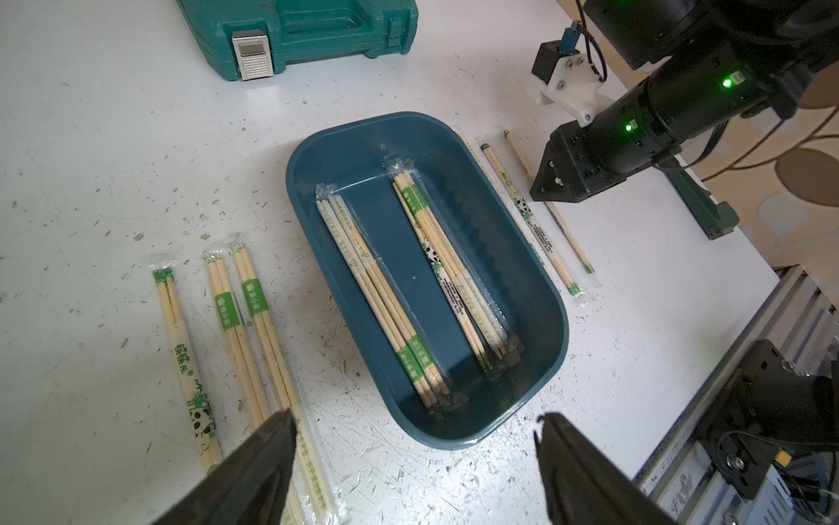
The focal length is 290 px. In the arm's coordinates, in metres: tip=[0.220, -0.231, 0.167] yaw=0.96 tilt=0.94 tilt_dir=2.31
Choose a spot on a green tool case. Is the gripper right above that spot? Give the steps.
Green tool case: at (251, 35)
Spot straight below the gripper: (361, 416)
Offset right in the picture: about -0.136 m
Offset up in the picture: about 0.304 m
Picture right, in the arm's axes = (cos(yaw), sin(yaw)) = (cos(0.96), sin(0.96)) = (0.574, 0.819)
Picture up, in the arm's axes = (-sin(yaw), cos(yaw)) = (-0.819, 0.574)
Move = offset right * picture right + offset up * picture up = -0.136 * (0.574, 0.819) + 0.304 * (-0.819, 0.574) = (-0.327, 0.063) m
Goal = tip + move = (0.220, -0.231) + (-0.327, 0.063) = (-0.107, -0.168) m
Distance to move = sqrt((-0.327)^2 + 0.063^2) = 0.333 m
Lined up (within 0.02 m)? 0.333 >= 0.02, so no
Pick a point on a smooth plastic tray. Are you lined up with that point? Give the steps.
Smooth plastic tray: at (342, 155)
Spot straight below the gripper: (361, 416)
Offset right in the picture: about -0.039 m
Offset up in the picture: about 0.196 m
Picture right, in the arm's axes = (cos(yaw), sin(yaw)) = (cos(0.96), sin(0.96)) = (0.574, 0.819)
Picture up, in the arm's axes = (-sin(yaw), cos(yaw)) = (-0.819, 0.574)
Move = offset right * picture right + offset up * picture up = -0.039 * (0.574, 0.819) + 0.196 * (-0.819, 0.574) = (-0.183, 0.081) m
Goal = tip + move = (0.220, -0.231) + (-0.183, 0.081) = (0.037, -0.150) m
Distance to move = sqrt((-0.183)^2 + 0.081^2) = 0.200 m
Lined up (within 0.02 m)? 0.200 >= 0.02, so no
